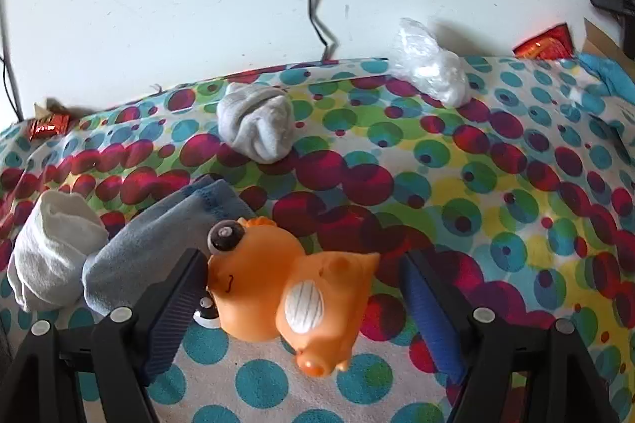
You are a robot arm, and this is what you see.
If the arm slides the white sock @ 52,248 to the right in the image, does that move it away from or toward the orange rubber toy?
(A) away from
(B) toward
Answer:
(B) toward
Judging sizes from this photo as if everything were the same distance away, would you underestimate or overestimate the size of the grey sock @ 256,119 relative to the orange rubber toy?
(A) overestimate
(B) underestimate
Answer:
(B) underestimate
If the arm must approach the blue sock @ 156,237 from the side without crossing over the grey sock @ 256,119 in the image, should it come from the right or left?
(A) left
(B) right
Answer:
(A) left
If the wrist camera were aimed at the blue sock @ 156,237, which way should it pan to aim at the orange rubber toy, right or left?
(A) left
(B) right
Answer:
(B) right
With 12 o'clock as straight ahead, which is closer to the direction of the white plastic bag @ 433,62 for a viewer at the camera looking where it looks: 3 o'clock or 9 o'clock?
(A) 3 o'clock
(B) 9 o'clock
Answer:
(A) 3 o'clock
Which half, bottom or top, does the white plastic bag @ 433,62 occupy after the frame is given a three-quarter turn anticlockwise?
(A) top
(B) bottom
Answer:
(B) bottom
